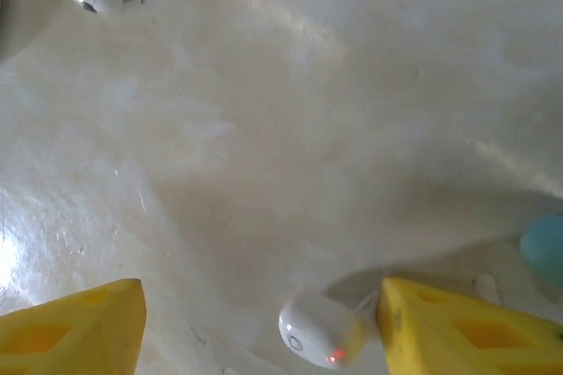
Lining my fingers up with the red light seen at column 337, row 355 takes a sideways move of 1.8 centimeters to the right.
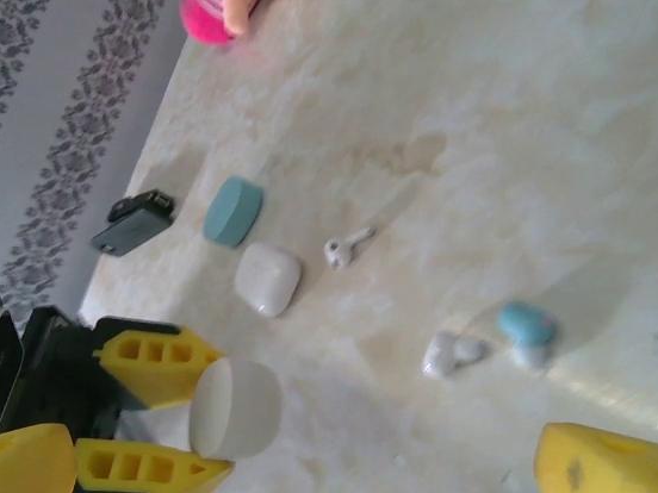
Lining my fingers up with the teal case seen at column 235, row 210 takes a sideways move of 5.3 centimeters to the left.
